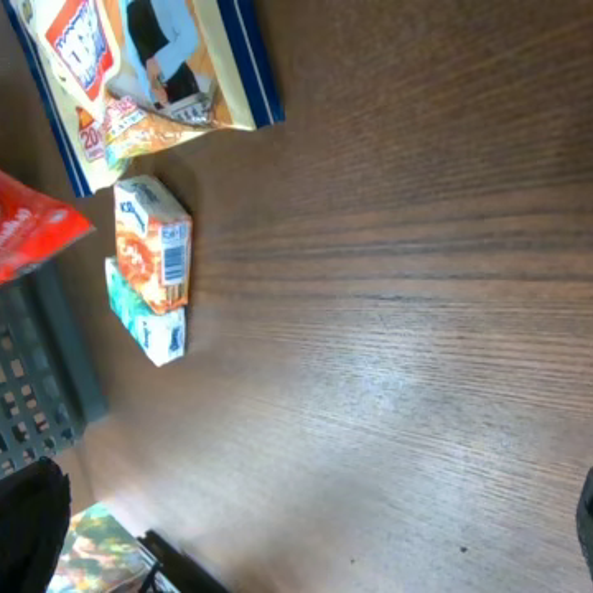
Find the packet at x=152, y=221 in the camera frame (x right, y down, z forward) and report its coordinates in inches.
(-3.8, -1.7, 12.2)
